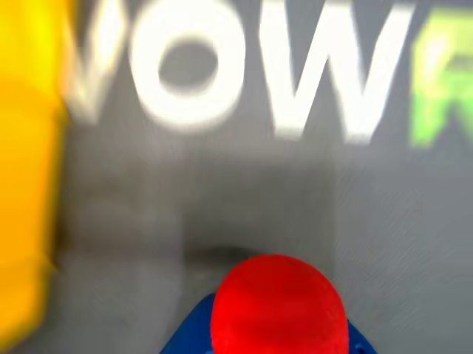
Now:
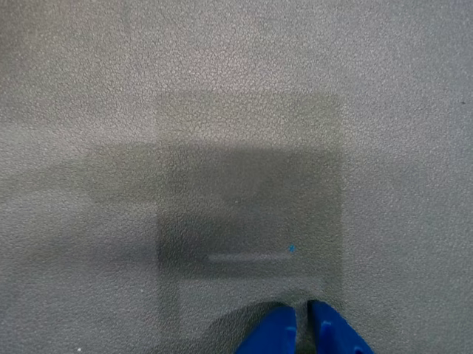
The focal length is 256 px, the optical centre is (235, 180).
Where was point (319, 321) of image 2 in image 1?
on the gripper
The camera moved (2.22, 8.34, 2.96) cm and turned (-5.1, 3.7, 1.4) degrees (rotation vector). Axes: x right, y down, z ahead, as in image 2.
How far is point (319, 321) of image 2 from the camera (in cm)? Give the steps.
Match in image 1: it moves with the camera, so can't triangulate
Depth by eye ≈ 8.6 cm
